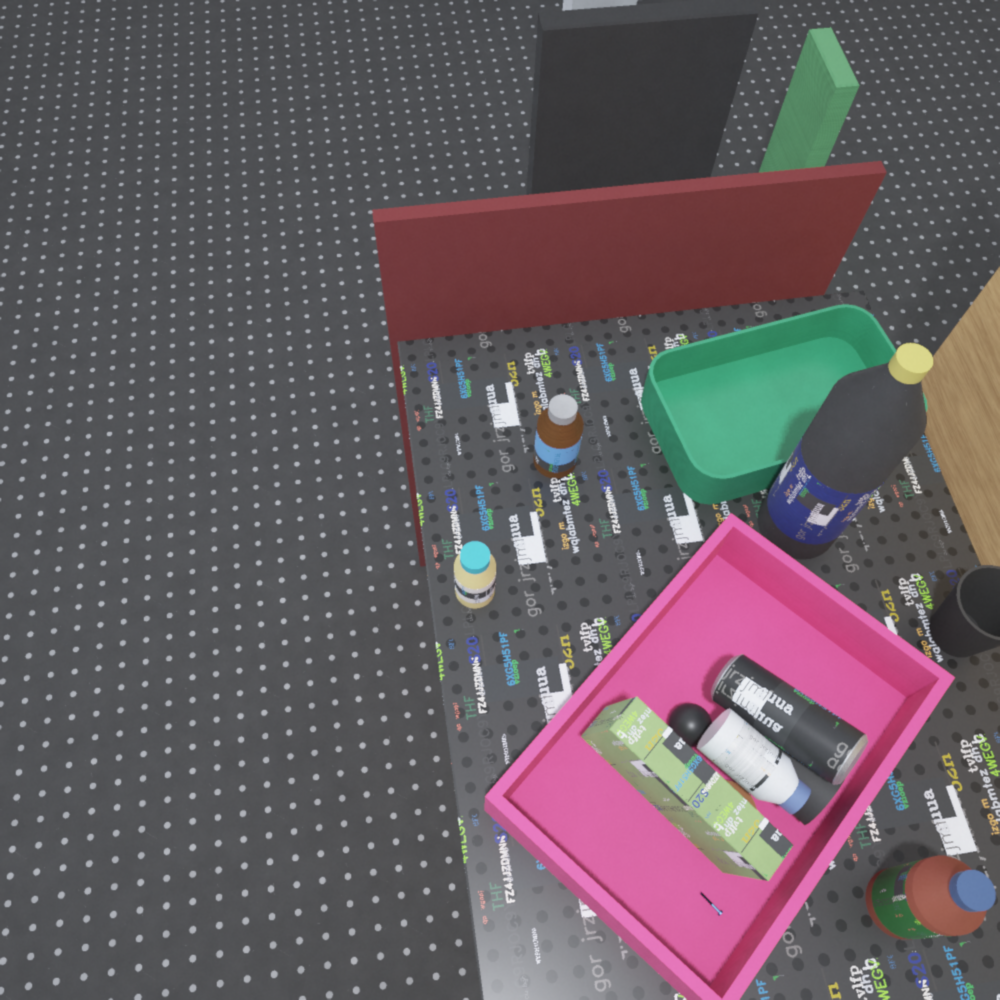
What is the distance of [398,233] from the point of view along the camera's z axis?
1081mm

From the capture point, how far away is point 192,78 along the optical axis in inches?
104.05

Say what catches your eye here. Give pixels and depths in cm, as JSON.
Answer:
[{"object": "box", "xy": [687, 790], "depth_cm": 75.9}]

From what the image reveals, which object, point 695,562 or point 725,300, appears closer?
point 695,562

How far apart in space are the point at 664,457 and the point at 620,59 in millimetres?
1106

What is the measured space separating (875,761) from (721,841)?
0.20 metres

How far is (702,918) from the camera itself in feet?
2.74

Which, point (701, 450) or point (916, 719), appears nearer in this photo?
point (916, 719)

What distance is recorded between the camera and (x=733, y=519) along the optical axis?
0.94 m

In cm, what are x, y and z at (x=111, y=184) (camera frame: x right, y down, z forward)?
(-103.9, -84.4, 244.4)

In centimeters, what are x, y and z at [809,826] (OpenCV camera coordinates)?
(29.6, 31.2, 87.4)

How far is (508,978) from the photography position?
0.81 meters

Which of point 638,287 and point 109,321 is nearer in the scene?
point 638,287

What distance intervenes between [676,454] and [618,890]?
0.46m

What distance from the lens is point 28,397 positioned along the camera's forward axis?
212.9 centimetres

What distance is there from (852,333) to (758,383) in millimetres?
137

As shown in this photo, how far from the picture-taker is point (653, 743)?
0.77m

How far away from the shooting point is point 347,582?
1935 millimetres
